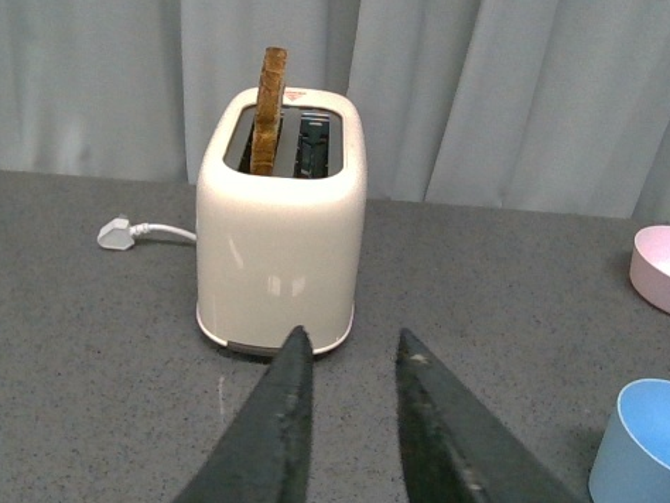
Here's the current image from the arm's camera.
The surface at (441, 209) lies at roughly 28.6 inches from the camera.
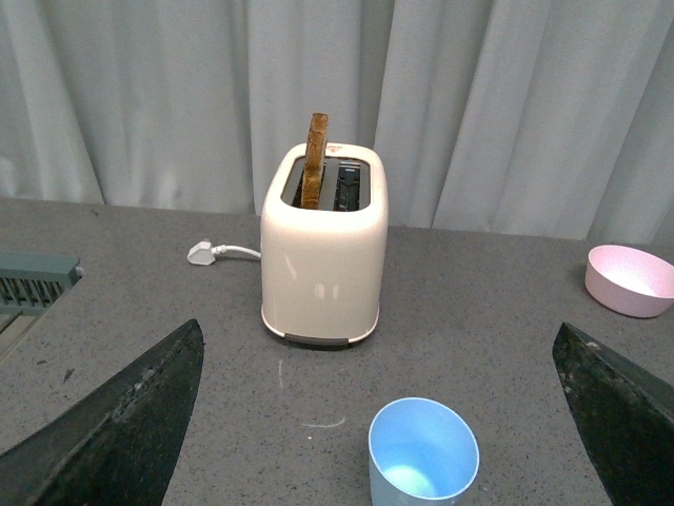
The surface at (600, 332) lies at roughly 20.6 inches from the camera.
